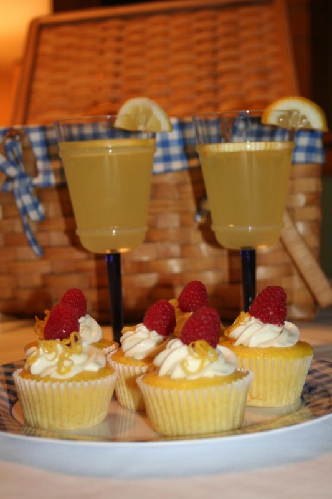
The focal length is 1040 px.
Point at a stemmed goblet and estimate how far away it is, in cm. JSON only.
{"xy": [107, 192], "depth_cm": 82.2}
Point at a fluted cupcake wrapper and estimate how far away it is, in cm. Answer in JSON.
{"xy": [195, 406], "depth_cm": 62.1}
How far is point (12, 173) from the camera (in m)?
0.942
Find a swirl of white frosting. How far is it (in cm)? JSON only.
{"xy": [194, 363], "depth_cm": 63.4}
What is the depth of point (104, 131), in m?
0.817
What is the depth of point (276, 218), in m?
0.841
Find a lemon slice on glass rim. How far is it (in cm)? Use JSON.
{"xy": [296, 114], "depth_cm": 82.9}
